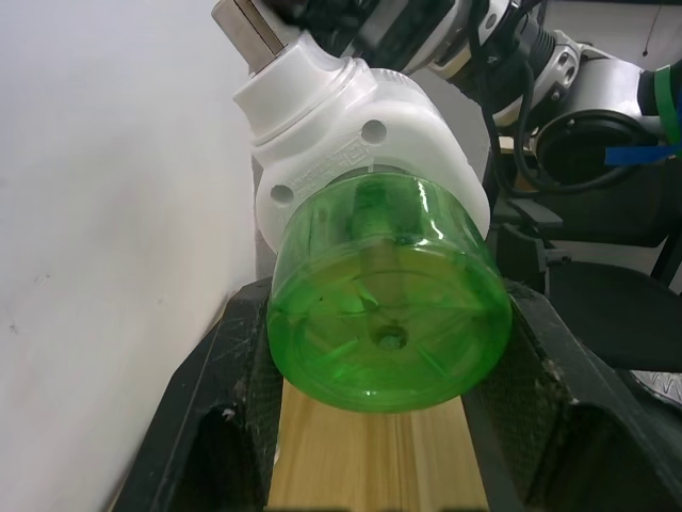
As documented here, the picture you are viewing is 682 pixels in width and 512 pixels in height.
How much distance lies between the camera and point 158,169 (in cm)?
36.8

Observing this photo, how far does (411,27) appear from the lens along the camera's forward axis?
0.520ft

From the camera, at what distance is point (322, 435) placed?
395mm

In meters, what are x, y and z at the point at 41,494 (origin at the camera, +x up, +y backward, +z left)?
(-0.148, -0.251, 0.177)

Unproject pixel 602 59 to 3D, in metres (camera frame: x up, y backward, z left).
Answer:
(0.114, -0.250, -0.160)

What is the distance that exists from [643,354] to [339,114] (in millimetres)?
1013

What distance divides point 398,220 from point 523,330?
0.089 feet

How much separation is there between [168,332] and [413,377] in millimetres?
378

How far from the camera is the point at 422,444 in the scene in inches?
15.01

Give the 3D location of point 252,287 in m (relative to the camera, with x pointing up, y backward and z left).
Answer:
(-0.008, -0.084, 0.017)

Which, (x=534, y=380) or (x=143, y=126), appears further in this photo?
(x=143, y=126)

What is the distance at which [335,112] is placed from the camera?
0.299ft

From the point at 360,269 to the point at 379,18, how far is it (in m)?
0.12

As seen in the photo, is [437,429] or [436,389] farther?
[437,429]

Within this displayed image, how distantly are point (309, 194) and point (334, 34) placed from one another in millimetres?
59

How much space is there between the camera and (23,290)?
9.01 inches

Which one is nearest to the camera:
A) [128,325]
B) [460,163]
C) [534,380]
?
[534,380]

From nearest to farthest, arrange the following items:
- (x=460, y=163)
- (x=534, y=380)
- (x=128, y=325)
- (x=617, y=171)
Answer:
(x=534, y=380) < (x=460, y=163) < (x=617, y=171) < (x=128, y=325)

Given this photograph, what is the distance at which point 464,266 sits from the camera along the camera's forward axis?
6.5cm

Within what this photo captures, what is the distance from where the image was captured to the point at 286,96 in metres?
0.09

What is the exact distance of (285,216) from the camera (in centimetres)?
9.7

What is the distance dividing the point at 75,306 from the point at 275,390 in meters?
0.25
